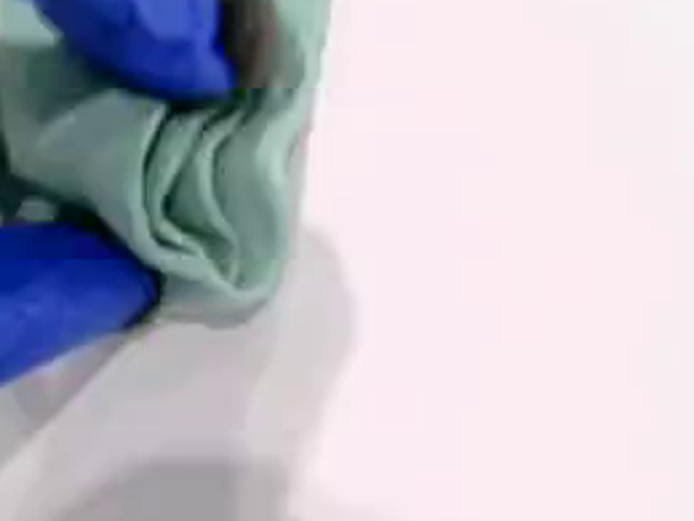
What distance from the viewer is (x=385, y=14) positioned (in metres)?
0.100

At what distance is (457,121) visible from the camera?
0.315ft

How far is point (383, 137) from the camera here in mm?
99

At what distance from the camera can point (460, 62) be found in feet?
0.316

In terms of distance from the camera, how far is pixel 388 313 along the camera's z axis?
9.8 centimetres

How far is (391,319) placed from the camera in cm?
9.7

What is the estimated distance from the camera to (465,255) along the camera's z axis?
0.310 feet
